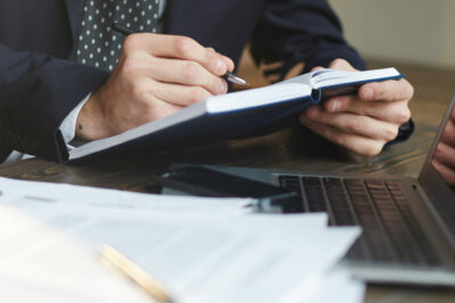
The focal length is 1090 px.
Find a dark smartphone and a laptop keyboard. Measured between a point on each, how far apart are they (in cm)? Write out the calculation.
Dark smartphone: pixel (216, 184), depth ~ 87.6 cm
Laptop keyboard: pixel (369, 215), depth ~ 82.8 cm
Gap across the image ~ 11.5 cm
Depth gap = 87.6 - 82.8 = 4.8 cm
Total distance = sqrt(gap across the image**2 + depth gap**2) = sqrt(11.5**2 + 4.8**2) = 12.5 cm
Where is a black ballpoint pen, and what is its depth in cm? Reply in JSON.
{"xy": [225, 76], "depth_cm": 103.1}
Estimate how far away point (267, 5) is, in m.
1.50
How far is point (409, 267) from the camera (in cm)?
73.1
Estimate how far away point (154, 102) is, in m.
0.97
